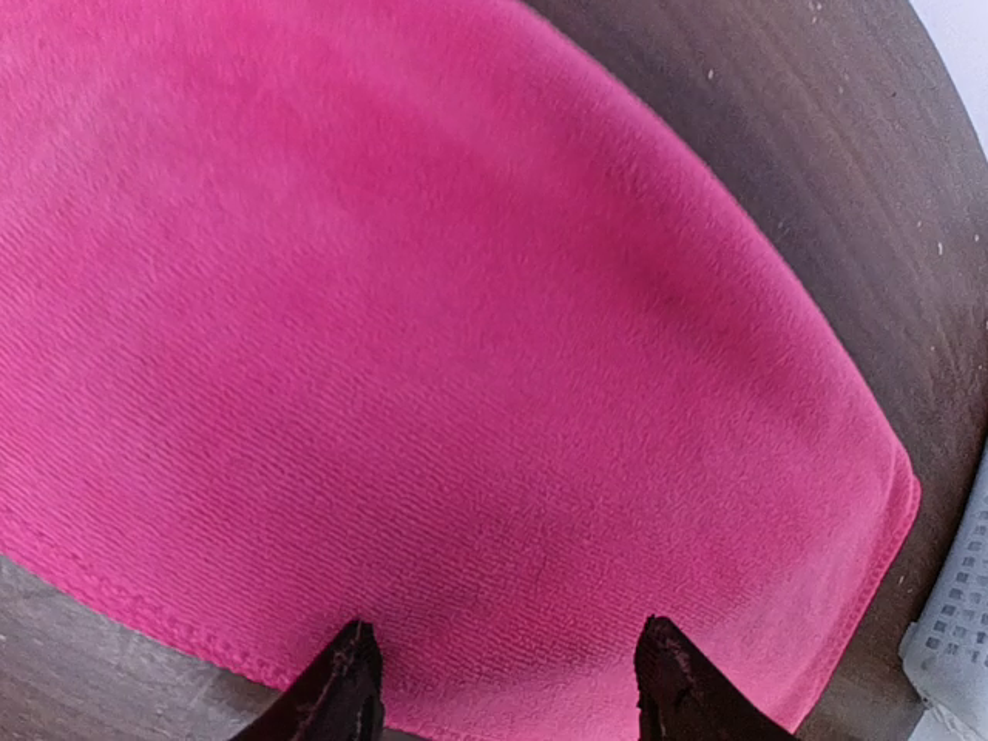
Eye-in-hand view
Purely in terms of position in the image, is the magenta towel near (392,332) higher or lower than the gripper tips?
higher
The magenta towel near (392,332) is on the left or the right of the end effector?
left
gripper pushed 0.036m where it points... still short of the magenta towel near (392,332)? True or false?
false
